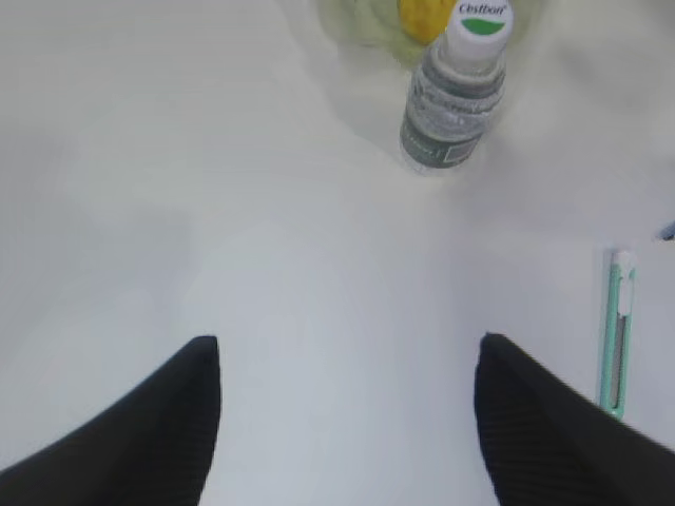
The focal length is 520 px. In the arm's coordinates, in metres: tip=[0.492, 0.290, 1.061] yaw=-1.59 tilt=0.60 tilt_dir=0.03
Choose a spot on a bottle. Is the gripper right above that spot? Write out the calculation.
Bottle: pixel (456, 92)
Going straight down, the gripper lands at: (354, 362)
Error right in the picture ~ 0.060 m
Error up in the picture ~ 0.158 m
Picture right, in the arm's axes = (cos(yaw), sin(yaw)) = (cos(-1.59), sin(-1.59)) = (-0.019, -1.000)
Picture up, in the arm's axes = (-sin(yaw), cos(yaw)) = (1.000, -0.019)
Move = error right * picture right + error up * picture up = 0.060 * (-0.019, -1.000) + 0.158 * (1.000, -0.019) = (0.157, -0.063) m
New position = tip + move = (0.492, 0.290) + (0.157, -0.063) = (0.649, 0.227) m
Distance to move = sqrt(0.157**2 + (-0.063)**2) = 0.169 m
Lined up (within 0.02 m)? 0.169 >= 0.02, so no
